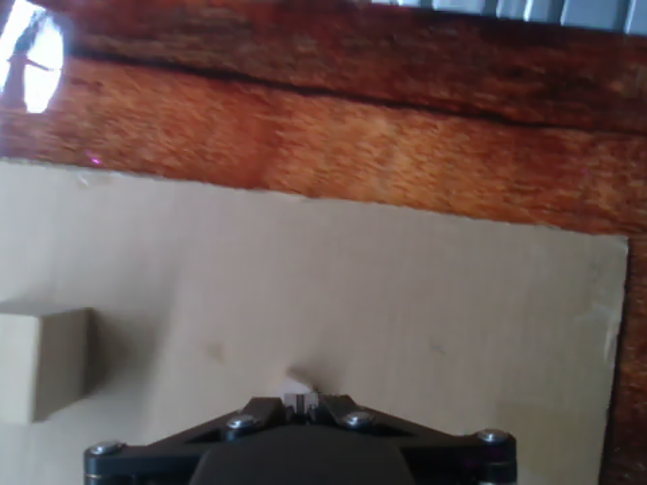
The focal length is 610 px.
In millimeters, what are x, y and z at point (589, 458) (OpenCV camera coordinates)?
(159, 129, 370)

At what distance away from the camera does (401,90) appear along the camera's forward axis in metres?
0.39

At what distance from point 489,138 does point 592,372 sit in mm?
155

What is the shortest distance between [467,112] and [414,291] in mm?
118

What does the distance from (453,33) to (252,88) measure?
13.3 centimetres

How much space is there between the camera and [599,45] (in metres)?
0.38

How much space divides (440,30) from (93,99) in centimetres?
23.2

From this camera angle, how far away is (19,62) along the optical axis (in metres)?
0.41

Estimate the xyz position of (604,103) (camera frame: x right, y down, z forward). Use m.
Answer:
(0.173, -0.086, 0.380)

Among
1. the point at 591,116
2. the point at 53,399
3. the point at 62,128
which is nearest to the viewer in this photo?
the point at 53,399

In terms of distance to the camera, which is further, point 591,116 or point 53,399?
point 591,116

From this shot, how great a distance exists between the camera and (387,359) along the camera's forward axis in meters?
0.38

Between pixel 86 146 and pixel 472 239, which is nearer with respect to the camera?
pixel 472 239

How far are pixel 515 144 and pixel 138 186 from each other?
0.24 metres

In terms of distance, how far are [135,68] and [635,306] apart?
1.154ft

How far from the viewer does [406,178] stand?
38.8 centimetres

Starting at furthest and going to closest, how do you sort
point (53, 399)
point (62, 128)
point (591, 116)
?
1. point (62, 128)
2. point (591, 116)
3. point (53, 399)

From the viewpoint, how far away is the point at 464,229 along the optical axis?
38.0 cm

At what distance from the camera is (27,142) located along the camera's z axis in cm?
40.7

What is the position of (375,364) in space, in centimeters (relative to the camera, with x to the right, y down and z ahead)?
(3.2, 7.6, 37.9)

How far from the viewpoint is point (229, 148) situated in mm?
398

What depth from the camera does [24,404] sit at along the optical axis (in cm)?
33.3
